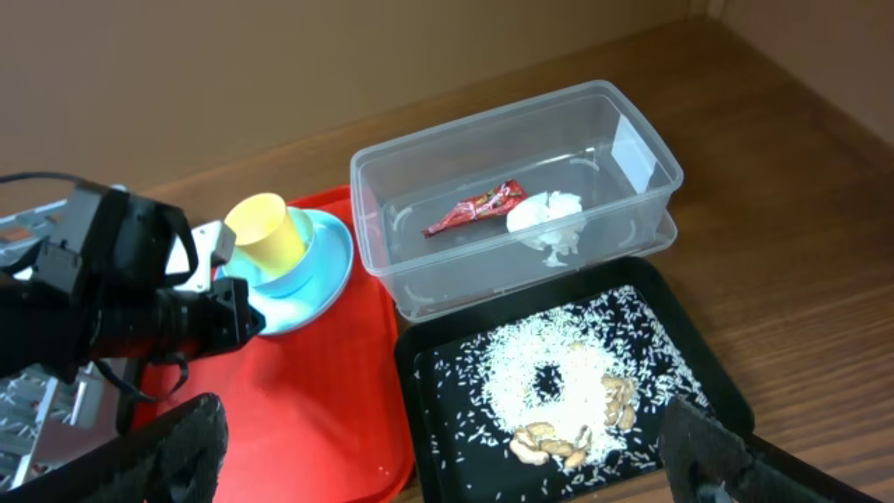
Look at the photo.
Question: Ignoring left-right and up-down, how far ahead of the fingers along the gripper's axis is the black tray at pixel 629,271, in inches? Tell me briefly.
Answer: About 13.5 inches.

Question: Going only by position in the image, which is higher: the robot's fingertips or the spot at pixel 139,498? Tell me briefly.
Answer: The robot's fingertips are higher in the image.

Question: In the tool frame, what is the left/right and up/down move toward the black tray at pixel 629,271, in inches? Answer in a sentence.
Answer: To center the black tray at pixel 629,271 on the tool axis, the gripper moves 7.4 inches right and 5.5 inches down.

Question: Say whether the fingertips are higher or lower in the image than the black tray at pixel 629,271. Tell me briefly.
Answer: The fingertips are lower in the image.

